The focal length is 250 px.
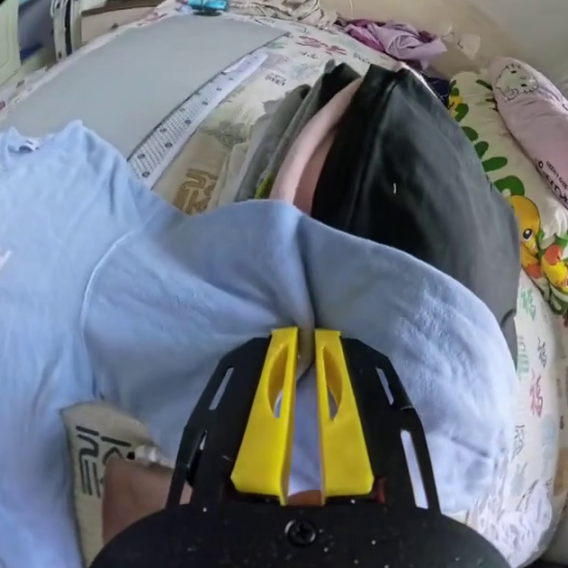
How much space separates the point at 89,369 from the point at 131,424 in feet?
0.24

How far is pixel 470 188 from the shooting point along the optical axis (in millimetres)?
211

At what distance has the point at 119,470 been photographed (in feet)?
0.43

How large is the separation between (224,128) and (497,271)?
18.03 inches

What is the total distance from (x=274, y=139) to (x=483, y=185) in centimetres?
24.9

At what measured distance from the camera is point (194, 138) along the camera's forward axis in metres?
0.38

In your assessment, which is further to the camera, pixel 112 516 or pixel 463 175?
pixel 463 175

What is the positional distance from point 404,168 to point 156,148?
0.36 metres

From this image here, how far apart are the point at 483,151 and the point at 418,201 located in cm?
86.9

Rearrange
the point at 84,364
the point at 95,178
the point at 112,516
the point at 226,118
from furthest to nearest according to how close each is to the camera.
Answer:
the point at 226,118
the point at 95,178
the point at 84,364
the point at 112,516

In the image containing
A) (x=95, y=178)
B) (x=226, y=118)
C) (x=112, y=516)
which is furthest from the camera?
(x=226, y=118)

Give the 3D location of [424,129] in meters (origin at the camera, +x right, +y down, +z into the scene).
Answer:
(0.126, -0.153, 0.198)

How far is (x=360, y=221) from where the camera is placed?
18.1cm

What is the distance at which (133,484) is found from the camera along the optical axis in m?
0.13

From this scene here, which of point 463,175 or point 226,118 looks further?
point 226,118

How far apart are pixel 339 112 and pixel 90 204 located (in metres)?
0.32

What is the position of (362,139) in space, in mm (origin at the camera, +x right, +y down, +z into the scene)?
(63, -124, 195)

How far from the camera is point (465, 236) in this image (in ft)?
0.60

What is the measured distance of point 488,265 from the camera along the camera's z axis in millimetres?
199

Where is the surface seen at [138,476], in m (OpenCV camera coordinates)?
(-0.113, 0.134, 0.134)

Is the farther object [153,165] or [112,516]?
[153,165]

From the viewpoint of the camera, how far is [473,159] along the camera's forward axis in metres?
0.23

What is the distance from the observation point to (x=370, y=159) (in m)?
0.19
